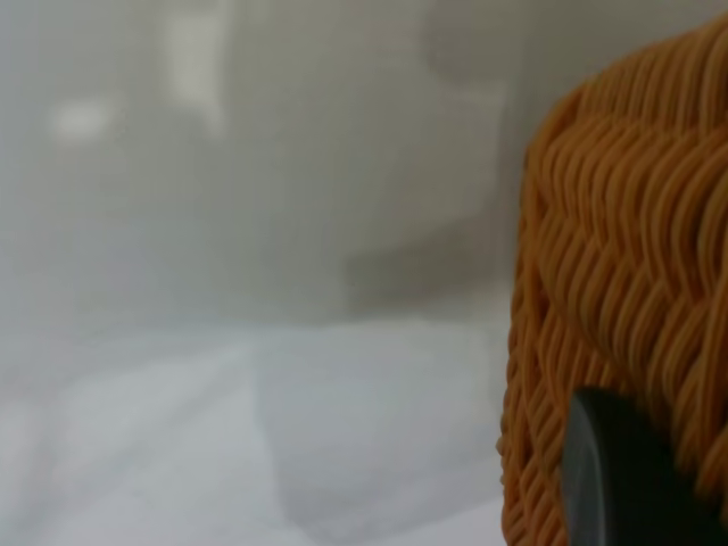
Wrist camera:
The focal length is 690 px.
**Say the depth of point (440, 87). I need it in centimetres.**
23.3cm

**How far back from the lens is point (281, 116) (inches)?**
8.4in

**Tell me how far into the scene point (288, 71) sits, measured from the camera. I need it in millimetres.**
210mm

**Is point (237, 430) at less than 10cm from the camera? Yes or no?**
no

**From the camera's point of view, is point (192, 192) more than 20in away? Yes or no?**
no

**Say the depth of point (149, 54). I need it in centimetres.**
19.3cm

